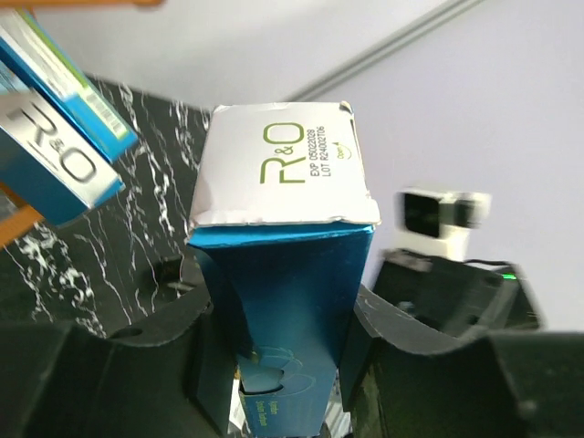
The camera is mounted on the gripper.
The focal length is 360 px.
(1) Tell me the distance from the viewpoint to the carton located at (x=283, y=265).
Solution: The carton located at (x=283, y=265) lies at roughly 7.9 centimeters from the camera.
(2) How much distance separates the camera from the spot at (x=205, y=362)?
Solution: The distance from the camera to the spot at (x=205, y=362) is 7.2 centimeters.
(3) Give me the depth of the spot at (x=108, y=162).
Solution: The camera sees the spot at (x=108, y=162) at a depth of 29.3 centimeters.
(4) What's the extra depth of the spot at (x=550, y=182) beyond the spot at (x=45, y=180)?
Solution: In this image, the spot at (x=550, y=182) is behind the spot at (x=45, y=180) by roughly 50.8 centimeters.
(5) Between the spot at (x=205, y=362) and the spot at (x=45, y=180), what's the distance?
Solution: The spot at (x=205, y=362) and the spot at (x=45, y=180) sit about 24.0 centimeters from each other.
